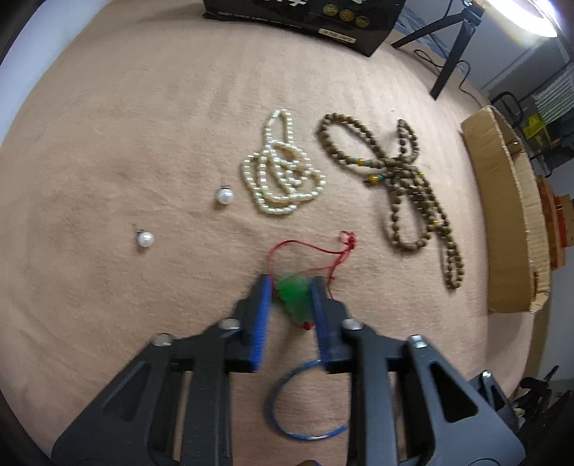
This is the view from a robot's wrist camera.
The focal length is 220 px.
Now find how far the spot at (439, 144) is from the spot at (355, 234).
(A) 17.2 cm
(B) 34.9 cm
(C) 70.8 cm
A
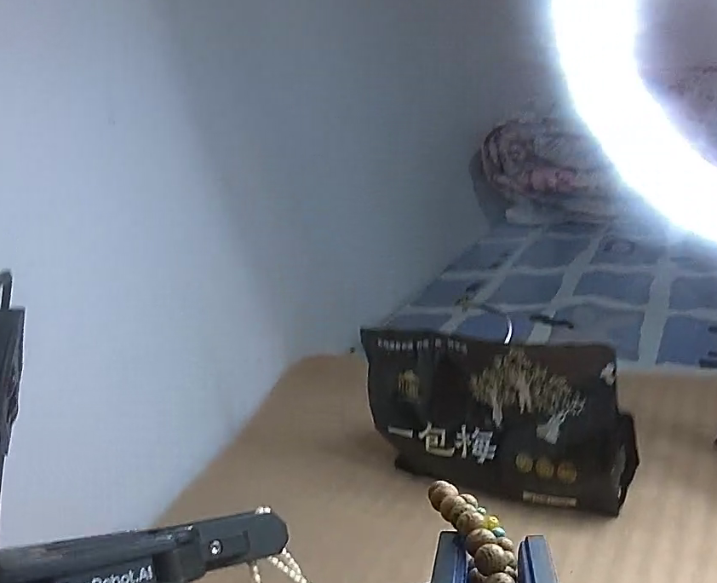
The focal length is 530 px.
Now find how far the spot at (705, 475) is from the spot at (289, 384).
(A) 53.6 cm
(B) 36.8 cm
A
